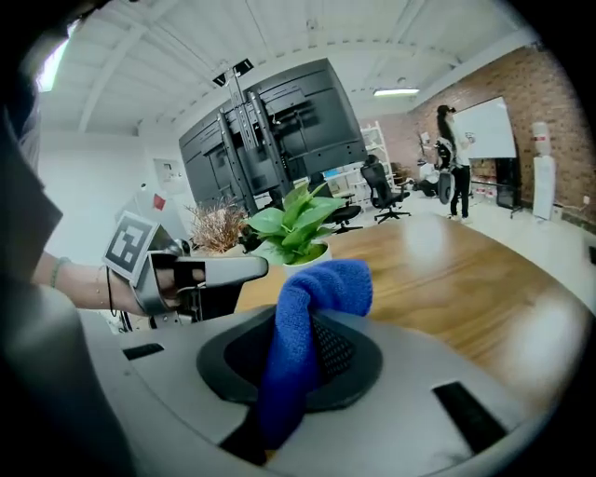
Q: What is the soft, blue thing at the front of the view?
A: It is a cloth or towel, held in the gripper.
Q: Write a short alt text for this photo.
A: A fisheye view from a gripper holding a cloth near a wooden table in an office, with a person standing in the background.
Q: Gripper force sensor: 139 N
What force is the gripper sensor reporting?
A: The gripper force sensor reports 139 N.
Q: Say how much deeper the spot at pixel [210, 126] sits than the spot at pixel [207, 312]. Answer in centimetres. A rough figure will do. Digits only.
A: 53
Q: Going by depth from the camera, is the flower pot at [309, 253] the nearer one relative to the spot at pixel [288, 323]? (yes/no)
A: No.
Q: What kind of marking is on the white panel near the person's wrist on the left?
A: It has a black-and-white square marker pattern, like a fiducial tag.
